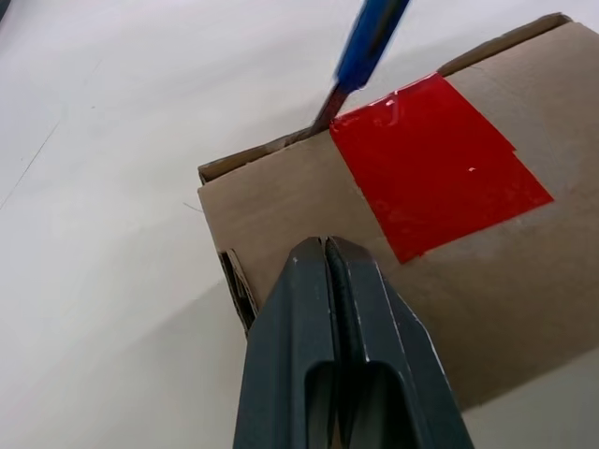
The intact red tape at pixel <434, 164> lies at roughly 10.9 cm from the camera.
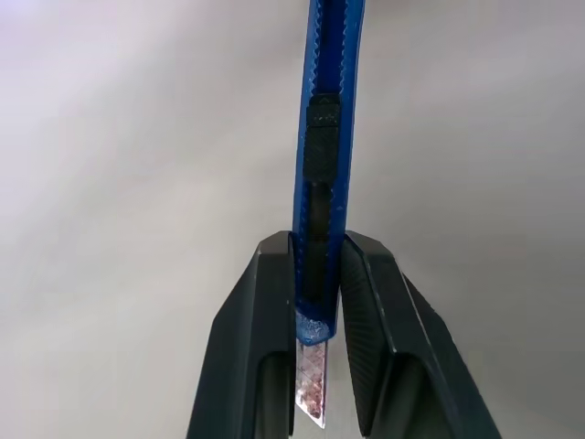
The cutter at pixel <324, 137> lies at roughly 8.6 cm from the camera.
